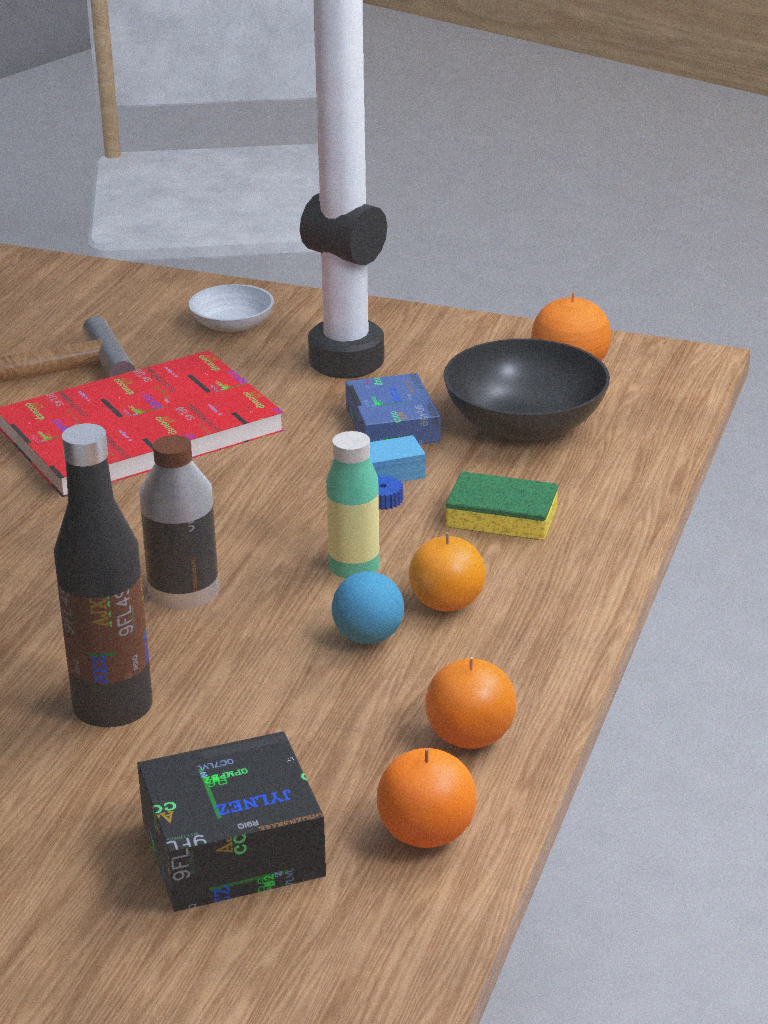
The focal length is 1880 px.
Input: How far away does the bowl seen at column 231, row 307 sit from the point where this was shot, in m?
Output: 1.99 m
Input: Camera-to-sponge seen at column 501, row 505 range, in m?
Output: 1.60 m
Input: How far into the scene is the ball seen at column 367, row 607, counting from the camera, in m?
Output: 1.44 m
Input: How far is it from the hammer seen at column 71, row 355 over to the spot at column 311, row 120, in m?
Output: 3.00 m
